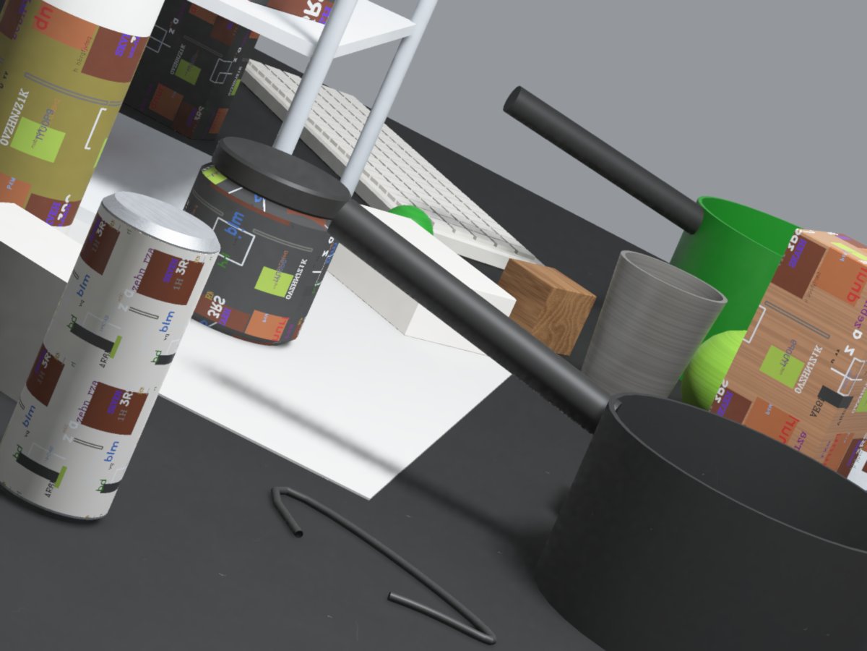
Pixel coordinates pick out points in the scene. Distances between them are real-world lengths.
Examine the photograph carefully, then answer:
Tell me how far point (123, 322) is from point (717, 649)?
33.9cm

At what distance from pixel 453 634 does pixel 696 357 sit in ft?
1.98

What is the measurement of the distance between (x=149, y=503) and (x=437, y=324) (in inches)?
20.65

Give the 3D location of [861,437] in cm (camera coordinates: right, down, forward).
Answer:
(24.9, 6.5, 151.8)

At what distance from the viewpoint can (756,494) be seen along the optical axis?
1374 mm

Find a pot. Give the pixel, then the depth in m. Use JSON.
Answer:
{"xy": [652, 518], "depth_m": 1.228}

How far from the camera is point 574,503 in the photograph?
1.28 meters

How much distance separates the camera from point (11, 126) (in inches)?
53.04

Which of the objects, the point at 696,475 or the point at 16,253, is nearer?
the point at 16,253

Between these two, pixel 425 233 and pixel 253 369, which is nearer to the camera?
pixel 253 369

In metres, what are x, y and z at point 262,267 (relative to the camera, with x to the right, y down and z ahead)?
(-0.096, -0.033, 1.463)

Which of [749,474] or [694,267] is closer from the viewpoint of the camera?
[749,474]

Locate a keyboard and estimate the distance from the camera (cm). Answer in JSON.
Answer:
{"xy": [388, 168], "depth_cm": 209.5}

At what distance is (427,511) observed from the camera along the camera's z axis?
132.8cm

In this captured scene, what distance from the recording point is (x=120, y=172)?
1.71 m

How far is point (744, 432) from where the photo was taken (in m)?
1.37

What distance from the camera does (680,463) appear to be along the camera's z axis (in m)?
1.37

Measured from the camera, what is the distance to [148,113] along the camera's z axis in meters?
1.97

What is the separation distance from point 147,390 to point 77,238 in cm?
46.7
